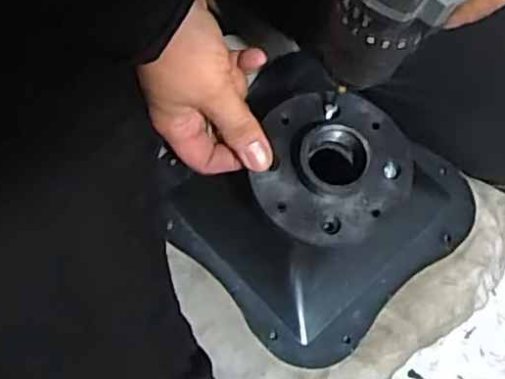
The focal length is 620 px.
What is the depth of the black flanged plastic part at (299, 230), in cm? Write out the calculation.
Opposite edges: (165, 154), (357, 346)
Real size: about 17.3 cm
Size in pixels = sqrt((357 - 165)^2 + (346 - 154)^2) = 272 px
Distance from the camera = focal length * real size / size in pixels = 620 * 17.3 / 272 = 39.4 cm
